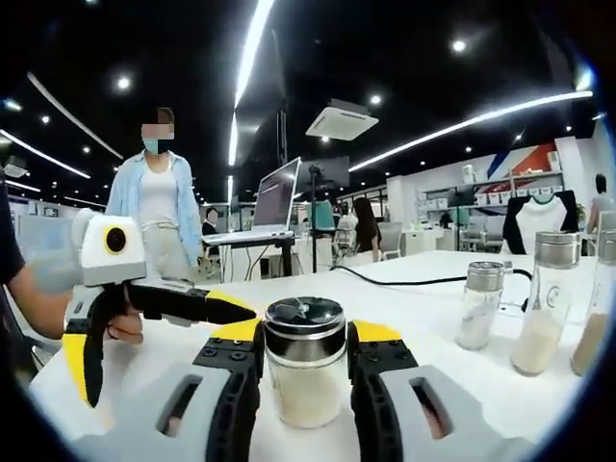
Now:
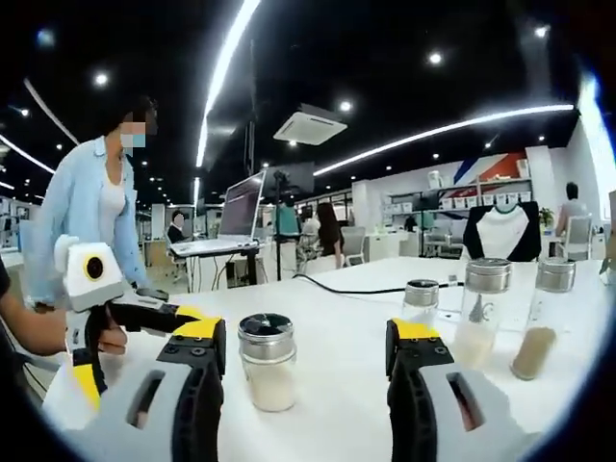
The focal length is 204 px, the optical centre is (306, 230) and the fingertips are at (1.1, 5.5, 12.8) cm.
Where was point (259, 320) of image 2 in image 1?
[295, 306]
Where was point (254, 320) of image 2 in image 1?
[288, 305]
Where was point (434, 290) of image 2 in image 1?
[500, 272]
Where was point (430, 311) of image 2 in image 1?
[493, 300]
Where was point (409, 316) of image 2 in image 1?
[469, 306]
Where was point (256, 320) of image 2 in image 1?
[291, 305]
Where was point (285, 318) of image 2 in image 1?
[330, 302]
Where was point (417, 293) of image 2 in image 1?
[481, 274]
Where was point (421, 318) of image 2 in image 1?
[482, 308]
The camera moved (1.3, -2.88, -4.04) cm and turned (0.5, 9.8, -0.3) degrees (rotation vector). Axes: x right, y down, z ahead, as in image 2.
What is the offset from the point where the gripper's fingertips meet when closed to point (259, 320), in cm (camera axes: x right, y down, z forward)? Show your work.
In image 1: (295, 306)
Lens distortion: too large to triangulate
Depth by eye ≈ 14.7 cm
Right of the camera ≈ -3.7 cm
Down from the camera ≈ 7.2 cm
From the fingertips = (right, down, depth) - fingertips = (-3.7, 7.2, 14.7) - (1.1, 5.5, 12.8) = (-4.8, 1.7, 1.9) cm
Between the fingers? no
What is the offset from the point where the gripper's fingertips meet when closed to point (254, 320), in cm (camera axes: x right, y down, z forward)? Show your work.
In image 1: (288, 305)
Lens distortion: too large to triangulate
Depth by eye ≈ 14.7 cm
Right of the camera ≈ -4.1 cm
Down from the camera ≈ 7.2 cm
From the fingertips = (right, down, depth) - fingertips = (-4.1, 7.2, 14.7) - (1.1, 5.5, 12.8) = (-5.2, 1.7, 1.9) cm
Between the fingers? no
